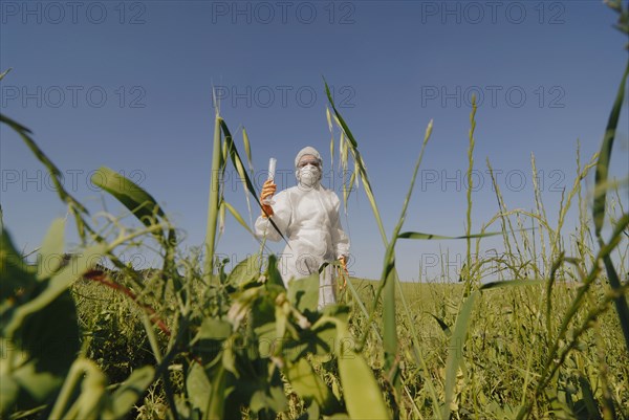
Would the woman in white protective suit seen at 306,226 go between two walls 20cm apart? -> no
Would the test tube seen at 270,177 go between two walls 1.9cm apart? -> no
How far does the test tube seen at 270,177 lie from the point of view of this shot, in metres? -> It's roughly 3.311m from the lens.
